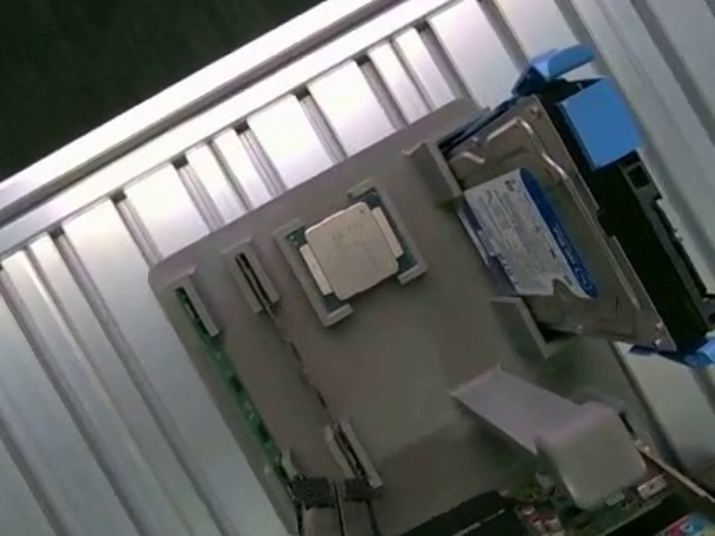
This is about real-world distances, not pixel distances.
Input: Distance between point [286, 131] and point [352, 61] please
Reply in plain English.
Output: Around 56 mm, point to point.
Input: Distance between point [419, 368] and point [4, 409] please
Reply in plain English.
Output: Around 231 mm, point to point.
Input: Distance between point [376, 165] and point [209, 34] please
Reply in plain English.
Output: Around 961 mm, point to point.
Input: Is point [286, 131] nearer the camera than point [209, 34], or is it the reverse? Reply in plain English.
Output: Point [286, 131] is nearer.
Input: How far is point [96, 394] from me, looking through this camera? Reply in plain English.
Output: 357 mm or so.
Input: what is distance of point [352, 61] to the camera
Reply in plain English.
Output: 379 mm from the camera.
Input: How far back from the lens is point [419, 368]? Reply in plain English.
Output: Around 373 mm.
